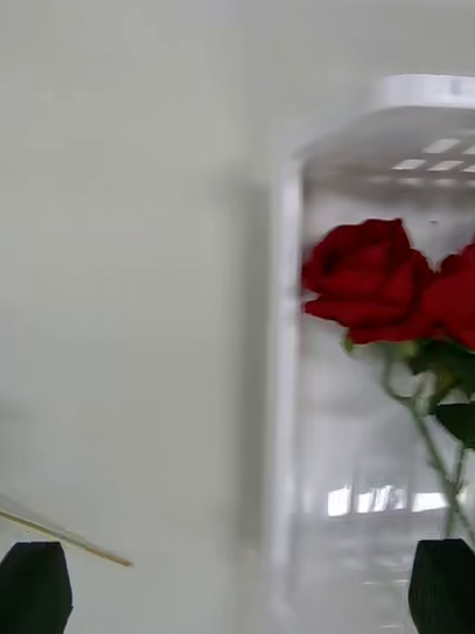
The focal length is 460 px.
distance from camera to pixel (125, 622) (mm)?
364 mm.
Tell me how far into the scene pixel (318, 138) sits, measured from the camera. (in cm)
26.8 cm.
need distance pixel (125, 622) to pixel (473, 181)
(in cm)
43.5 cm.
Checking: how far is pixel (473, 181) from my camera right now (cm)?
33.1 cm.
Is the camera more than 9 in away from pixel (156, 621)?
Yep.
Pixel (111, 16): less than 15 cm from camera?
Nope.
